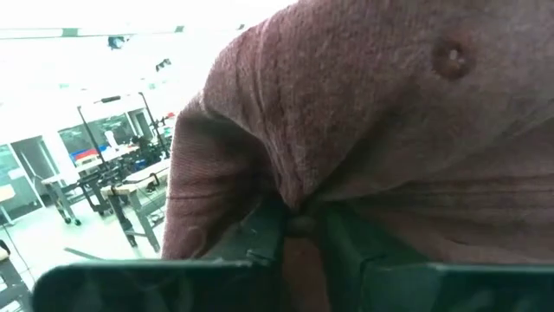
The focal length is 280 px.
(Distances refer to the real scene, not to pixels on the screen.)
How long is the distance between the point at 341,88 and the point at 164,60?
4.06 m

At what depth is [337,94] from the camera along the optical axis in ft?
0.25

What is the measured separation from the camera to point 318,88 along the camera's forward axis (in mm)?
76

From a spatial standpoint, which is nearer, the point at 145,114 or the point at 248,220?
the point at 248,220

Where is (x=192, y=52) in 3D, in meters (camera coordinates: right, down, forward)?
(-1.165, -1.432, 3.775)

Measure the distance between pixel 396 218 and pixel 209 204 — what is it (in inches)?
2.54

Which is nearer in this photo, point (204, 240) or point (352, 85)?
point (352, 85)

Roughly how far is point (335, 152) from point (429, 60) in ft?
0.11

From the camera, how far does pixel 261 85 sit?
79 millimetres

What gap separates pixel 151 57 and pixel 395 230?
158.72 inches

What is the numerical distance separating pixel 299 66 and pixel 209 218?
61mm

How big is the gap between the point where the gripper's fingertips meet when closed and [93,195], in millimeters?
3543

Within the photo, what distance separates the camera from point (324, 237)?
0.09 m

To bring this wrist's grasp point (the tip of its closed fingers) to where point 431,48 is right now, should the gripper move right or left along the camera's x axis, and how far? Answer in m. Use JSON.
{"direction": "right", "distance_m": 0.027}

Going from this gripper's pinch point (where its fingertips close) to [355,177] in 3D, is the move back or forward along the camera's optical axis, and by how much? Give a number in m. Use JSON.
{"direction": "back", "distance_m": 0.023}

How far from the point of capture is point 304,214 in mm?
95

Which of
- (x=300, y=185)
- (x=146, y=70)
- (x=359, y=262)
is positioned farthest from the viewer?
(x=146, y=70)

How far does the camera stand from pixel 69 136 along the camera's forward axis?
308.8cm

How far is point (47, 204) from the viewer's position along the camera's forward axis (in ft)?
10.03

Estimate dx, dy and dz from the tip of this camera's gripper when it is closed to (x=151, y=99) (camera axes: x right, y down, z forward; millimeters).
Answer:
(-1660, -788, 3520)

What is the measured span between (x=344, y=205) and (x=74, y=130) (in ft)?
12.57

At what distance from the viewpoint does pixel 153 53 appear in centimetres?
352.4

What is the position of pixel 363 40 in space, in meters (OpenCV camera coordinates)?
(0.021, -0.030, 0.070)

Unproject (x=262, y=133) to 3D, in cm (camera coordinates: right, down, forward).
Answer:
(-0.5, -0.8, 8.4)

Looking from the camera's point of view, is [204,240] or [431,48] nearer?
[431,48]

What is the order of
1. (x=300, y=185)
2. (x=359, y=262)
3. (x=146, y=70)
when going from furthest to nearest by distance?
(x=146, y=70) > (x=300, y=185) > (x=359, y=262)

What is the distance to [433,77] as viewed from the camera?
0.07 meters
